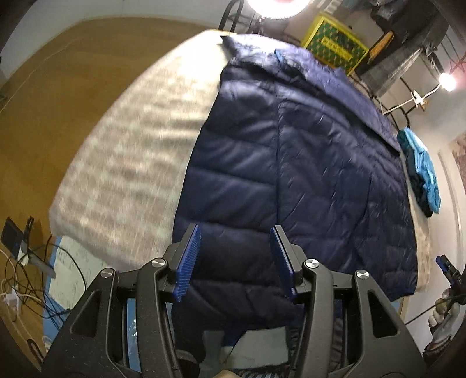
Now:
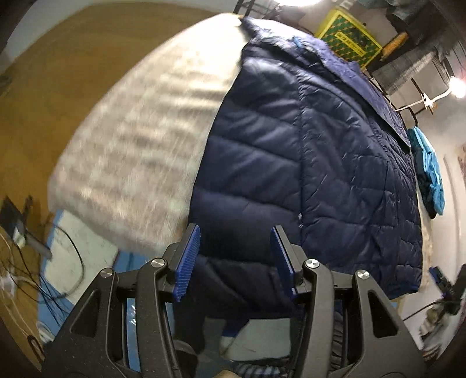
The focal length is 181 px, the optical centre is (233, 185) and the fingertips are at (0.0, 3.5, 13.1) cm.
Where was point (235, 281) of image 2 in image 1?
[216, 299]
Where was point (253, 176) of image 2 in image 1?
[229, 203]
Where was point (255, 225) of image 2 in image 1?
[231, 248]
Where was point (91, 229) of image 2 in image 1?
[90, 252]
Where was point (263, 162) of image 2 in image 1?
[238, 189]
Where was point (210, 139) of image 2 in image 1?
[189, 170]
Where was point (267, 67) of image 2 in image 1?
[244, 90]
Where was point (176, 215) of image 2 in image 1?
[161, 241]
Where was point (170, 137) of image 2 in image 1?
[154, 169]
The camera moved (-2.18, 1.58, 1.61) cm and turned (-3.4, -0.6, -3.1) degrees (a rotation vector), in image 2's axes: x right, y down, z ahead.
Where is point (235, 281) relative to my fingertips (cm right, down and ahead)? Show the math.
Match in image 1: (216, 299)
Lens distortion: too large to triangulate
Depth by eye ≈ 12.6 cm
Right of the camera ≈ 0.1 cm
Down from the camera ≈ 7.5 cm
Offset = (right, down, depth) - fingertips = (0.1, 7.5, 12.6) - (0.0, 3.5, 13.1) = (0.1, 4.0, -0.5) cm
Between the fingers? no
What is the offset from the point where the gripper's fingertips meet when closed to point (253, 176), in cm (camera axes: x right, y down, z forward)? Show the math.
Match in image 1: (229, 203)
Lens distortion: small
Corrected for the turn = (229, 203) rotated by (3.4, 0.6, 3.1) degrees = (230, 192)
Shift in x = 230 - 253 = -23 px
Pixels from centre = 230 - 233 = -3 px
Depth = (focal length * move right - pixels from centre * move ahead) / shift = (181 * (-2.18) - (-3) * 1.61) / (-23) = (-394.58 - (-4.83)) / (-23) = -389.75 / (-23) = 16.9 cm
Right of the camera = (x - centre x) * depth / focal length = (253 - 233) * 16.9 / 181 = 1.9 cm
Down from the camera = (y - centre y) * depth / focal length = (176 - 185) * 16.9 / 181 = -0.8 cm
Offset = (right, down, depth) - fingertips = (1.9, -0.8, 16.9) - (0.0, 3.5, 13.1) = (1.9, -4.3, 3.8) cm
Between the fingers? no
